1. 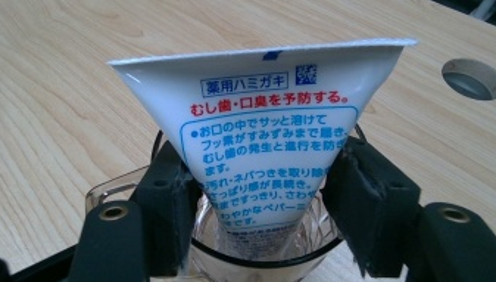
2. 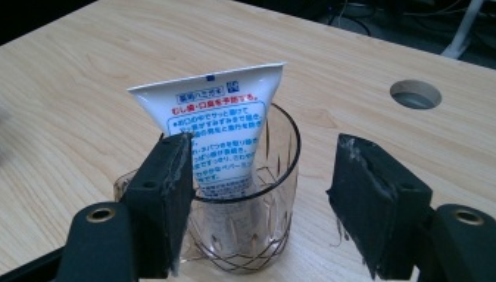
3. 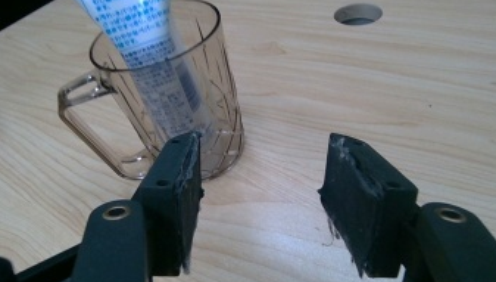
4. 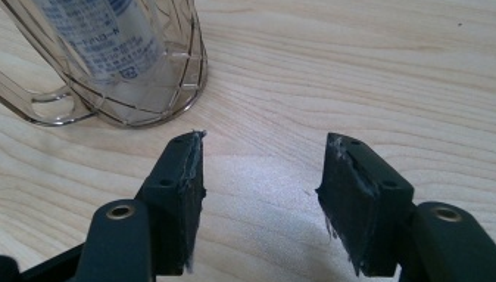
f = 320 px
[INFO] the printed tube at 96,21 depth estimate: 11 centimeters
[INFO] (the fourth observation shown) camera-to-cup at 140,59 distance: 13 centimeters
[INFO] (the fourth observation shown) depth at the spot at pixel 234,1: 22 centimeters
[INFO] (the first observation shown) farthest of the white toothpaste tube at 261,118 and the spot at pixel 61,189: the spot at pixel 61,189
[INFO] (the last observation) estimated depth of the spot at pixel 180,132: 16 centimeters
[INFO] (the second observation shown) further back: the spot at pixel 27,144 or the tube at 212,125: the spot at pixel 27,144
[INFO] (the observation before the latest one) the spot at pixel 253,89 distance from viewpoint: 29 centimeters
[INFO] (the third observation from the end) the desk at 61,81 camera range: 40 centimeters
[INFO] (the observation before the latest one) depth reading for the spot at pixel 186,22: 21 centimeters
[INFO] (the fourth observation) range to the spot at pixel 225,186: 14 centimeters
